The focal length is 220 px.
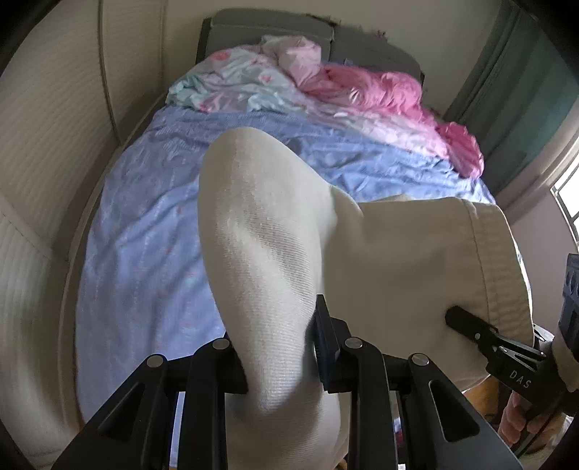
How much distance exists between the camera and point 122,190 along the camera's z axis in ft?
1.31

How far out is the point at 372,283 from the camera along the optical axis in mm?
181

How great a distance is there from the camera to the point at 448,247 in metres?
0.16

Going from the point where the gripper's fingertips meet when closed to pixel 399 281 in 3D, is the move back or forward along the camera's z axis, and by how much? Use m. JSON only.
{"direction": "forward", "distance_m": 0.045}

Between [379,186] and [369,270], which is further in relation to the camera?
[379,186]

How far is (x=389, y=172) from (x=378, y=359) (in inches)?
24.78

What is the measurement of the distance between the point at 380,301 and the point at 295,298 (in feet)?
0.36

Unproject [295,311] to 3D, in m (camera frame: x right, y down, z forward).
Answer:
(0.004, 0.030, 0.096)

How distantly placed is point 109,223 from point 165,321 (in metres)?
0.25

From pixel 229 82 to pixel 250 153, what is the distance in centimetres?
82.0

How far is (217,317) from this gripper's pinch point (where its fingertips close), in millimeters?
247

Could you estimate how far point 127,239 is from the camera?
1.126ft

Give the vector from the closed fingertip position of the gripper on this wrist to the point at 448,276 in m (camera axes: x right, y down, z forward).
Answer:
(0.139, -0.008, 0.021)

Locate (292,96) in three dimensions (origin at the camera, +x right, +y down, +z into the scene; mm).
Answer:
(23, -533, 667)

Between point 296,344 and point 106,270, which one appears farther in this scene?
point 106,270

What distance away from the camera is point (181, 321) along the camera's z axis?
31.5 centimetres

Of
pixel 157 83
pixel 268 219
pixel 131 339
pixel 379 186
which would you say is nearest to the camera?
pixel 268 219

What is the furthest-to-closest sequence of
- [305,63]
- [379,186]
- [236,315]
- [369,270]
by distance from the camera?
[305,63] > [379,186] > [369,270] > [236,315]

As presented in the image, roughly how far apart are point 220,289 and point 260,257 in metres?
0.02

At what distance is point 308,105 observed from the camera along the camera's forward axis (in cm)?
66.5

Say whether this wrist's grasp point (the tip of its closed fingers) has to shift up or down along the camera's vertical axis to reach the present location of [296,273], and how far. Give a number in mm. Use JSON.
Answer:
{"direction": "up", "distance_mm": 21}

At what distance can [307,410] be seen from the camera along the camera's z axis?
0.08 meters

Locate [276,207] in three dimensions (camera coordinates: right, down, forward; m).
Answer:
(-0.005, -0.020, 0.116)

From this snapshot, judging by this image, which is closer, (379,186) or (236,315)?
(236,315)

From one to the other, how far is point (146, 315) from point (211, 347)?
1.014ft

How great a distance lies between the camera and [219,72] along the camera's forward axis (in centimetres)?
67.7

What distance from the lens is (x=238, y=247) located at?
9.5 centimetres
